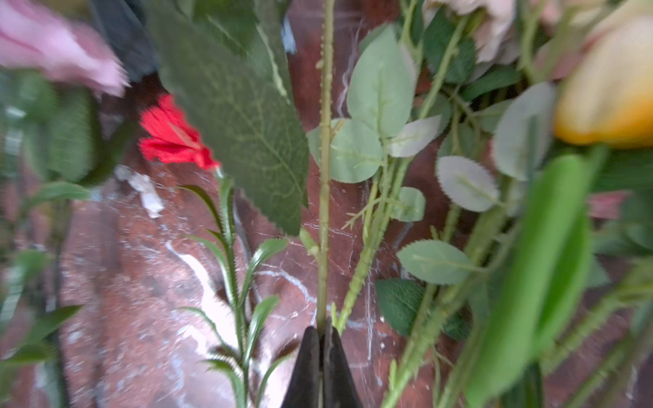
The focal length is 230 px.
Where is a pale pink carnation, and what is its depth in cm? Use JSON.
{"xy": [85, 61], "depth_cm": 9.9}
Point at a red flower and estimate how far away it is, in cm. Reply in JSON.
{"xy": [175, 145], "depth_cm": 12.2}
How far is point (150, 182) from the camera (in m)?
0.16
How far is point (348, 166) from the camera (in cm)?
12.4
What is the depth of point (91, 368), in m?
0.15
